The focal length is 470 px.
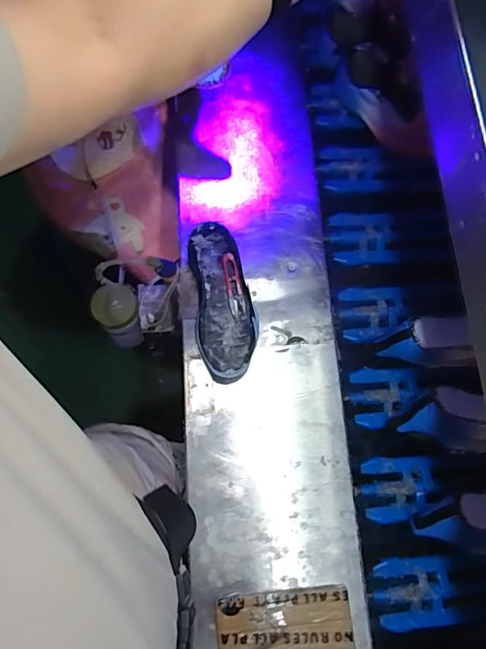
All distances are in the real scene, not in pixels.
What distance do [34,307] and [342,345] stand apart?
3.473ft

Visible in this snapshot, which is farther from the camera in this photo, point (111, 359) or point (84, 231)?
point (111, 359)

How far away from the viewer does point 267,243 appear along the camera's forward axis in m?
0.783

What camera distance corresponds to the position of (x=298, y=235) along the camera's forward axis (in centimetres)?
79.3

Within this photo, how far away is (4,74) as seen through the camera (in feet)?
0.829

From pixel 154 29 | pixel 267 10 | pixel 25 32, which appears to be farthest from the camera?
pixel 267 10

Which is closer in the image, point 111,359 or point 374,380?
point 374,380

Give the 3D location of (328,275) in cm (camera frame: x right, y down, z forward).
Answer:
(14.4, -8.2, 78.9)

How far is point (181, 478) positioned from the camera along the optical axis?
2.412 ft

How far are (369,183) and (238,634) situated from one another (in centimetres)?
75.6

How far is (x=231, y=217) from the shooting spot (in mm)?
796

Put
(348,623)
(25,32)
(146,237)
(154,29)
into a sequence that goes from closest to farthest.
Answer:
(25,32)
(154,29)
(348,623)
(146,237)

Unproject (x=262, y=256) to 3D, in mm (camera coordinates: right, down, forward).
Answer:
(32, -110, 776)

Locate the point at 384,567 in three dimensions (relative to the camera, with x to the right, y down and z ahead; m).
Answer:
(0.210, 0.358, 0.667)

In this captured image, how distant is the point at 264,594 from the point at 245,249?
51.4 centimetres

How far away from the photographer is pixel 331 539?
2.095ft

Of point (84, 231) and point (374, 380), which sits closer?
point (374, 380)

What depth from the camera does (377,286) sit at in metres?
0.804

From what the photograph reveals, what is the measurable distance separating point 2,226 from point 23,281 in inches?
7.30

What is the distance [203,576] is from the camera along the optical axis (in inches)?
24.24

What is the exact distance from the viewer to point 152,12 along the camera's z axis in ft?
1.060

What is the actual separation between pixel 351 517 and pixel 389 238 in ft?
1.569

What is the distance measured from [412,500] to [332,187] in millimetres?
555
